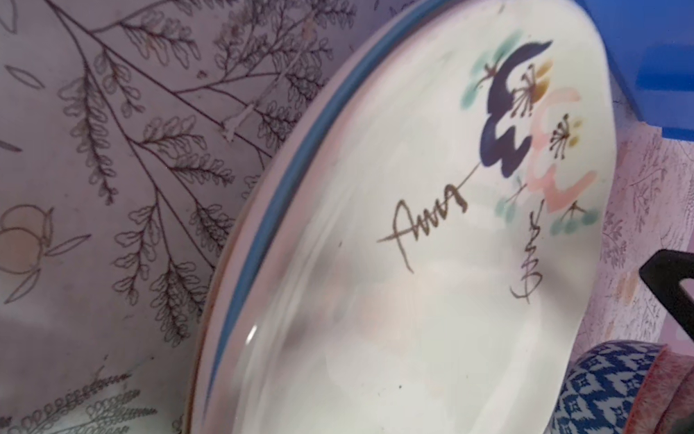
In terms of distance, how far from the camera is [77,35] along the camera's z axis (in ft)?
0.292

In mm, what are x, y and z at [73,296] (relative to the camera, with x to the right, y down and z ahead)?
(-61, 17, 99)

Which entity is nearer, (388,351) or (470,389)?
(388,351)

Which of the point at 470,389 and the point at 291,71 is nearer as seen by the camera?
the point at 291,71

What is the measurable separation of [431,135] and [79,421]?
108 mm

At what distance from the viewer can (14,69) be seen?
0.272ft

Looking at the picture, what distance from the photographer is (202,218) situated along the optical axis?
0.118m

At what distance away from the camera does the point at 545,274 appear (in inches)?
8.16

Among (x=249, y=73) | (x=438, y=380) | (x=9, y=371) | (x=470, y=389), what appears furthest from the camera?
(x=470, y=389)

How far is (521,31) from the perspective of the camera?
12.2 centimetres

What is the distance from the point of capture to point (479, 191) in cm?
15.3

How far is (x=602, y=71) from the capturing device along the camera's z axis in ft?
0.533

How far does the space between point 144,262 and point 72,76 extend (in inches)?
1.64

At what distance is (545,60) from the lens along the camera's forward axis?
0.459 feet

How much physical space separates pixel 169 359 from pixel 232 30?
8.0cm

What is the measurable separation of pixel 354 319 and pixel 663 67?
0.261m

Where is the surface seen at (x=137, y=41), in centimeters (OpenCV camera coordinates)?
(-4.5, -3.5, 9.7)

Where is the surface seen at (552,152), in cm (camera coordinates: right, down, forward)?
(7.3, -2.1, 17.4)

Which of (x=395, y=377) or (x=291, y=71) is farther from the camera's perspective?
(x=395, y=377)

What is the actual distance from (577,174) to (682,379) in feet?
0.594

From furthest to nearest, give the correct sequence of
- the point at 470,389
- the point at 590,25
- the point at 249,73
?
1. the point at 470,389
2. the point at 590,25
3. the point at 249,73

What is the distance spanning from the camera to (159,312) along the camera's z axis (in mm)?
115
